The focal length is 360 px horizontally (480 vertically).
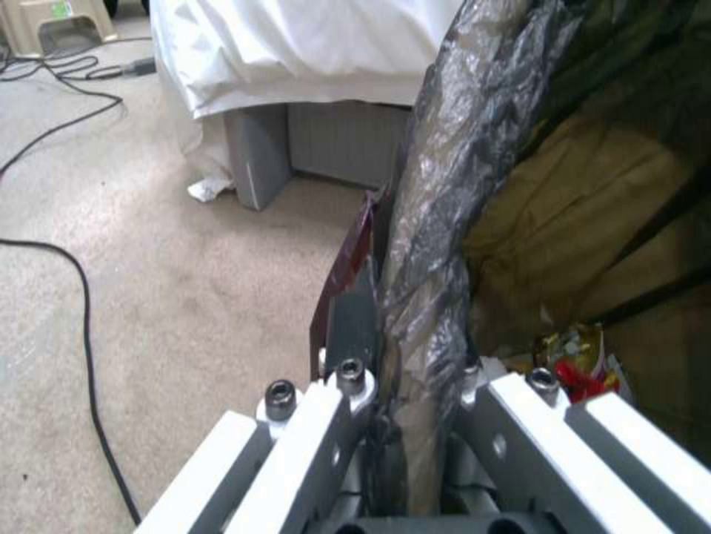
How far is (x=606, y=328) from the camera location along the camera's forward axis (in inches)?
9.03

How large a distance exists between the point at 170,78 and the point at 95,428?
1.309ft

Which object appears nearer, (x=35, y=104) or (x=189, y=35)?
(x=189, y=35)

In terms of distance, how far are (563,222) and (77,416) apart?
0.560 metres

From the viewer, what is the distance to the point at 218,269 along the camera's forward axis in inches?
24.96

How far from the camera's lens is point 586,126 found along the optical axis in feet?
0.597

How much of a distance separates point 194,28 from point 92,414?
421 mm

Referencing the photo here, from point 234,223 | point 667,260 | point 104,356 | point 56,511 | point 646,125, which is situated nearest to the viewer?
point 646,125

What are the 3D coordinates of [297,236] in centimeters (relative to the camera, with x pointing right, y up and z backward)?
(-11.1, 5.0, -69.6)

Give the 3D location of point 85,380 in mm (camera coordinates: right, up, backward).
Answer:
(-369, -112, -489)

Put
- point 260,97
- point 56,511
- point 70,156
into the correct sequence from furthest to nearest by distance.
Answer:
1. point 70,156
2. point 260,97
3. point 56,511

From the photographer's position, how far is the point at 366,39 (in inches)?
18.98

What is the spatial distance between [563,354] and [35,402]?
23.87 inches

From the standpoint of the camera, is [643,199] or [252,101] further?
[252,101]

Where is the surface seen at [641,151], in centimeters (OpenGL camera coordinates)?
(14.4, 4.5, -18.0)

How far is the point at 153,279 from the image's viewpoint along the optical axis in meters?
0.618

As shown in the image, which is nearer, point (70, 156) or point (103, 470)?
point (103, 470)

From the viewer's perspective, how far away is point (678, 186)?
0.183 meters

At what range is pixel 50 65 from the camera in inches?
51.71

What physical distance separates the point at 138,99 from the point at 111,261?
0.655m

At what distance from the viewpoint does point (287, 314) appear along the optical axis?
1.883ft

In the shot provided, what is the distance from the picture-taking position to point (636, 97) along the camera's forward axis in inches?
6.62

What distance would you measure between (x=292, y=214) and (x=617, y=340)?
60.0 cm
